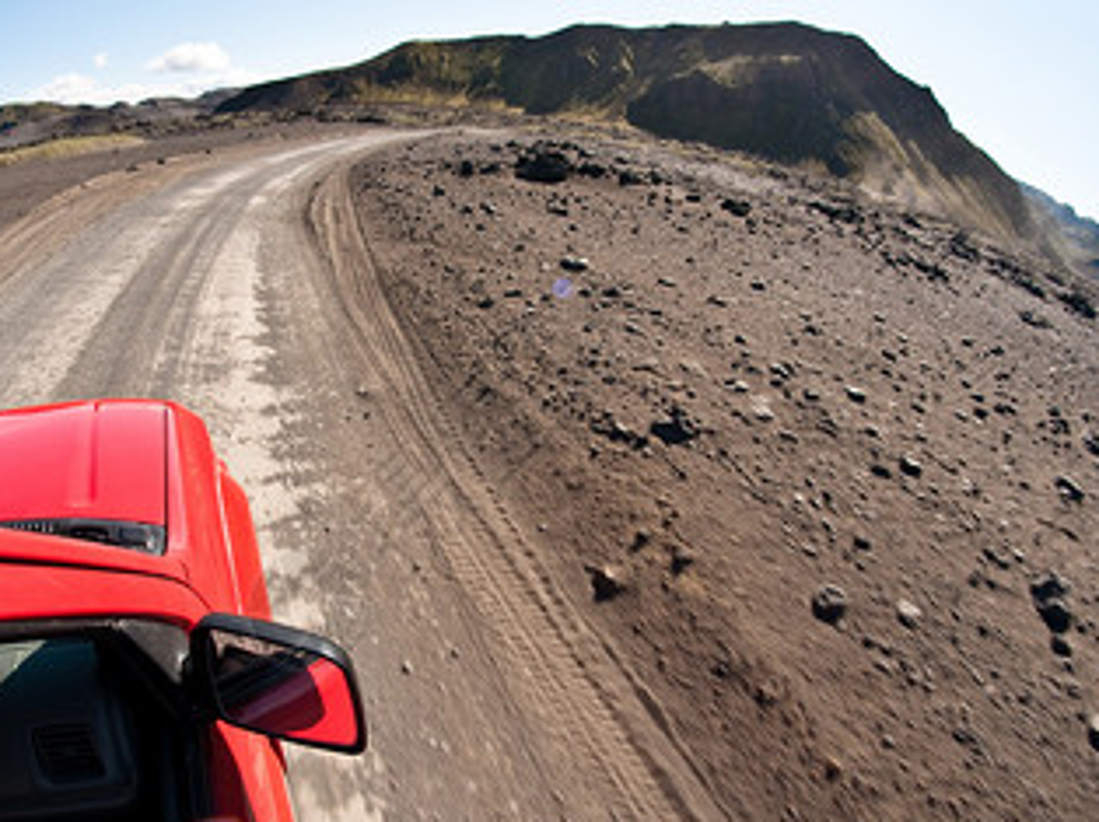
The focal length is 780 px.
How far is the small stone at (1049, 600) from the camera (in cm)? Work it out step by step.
Opposite edges: (1044, 576), (1063, 633)
Real span ≈ 31.0 cm
Apparent span = √((1063 − 1044)² + (633 − 576)²) = 60 px
Depth = focal length × real span / apparent span = 780 × 31.0 / 60 = 403.0 cm
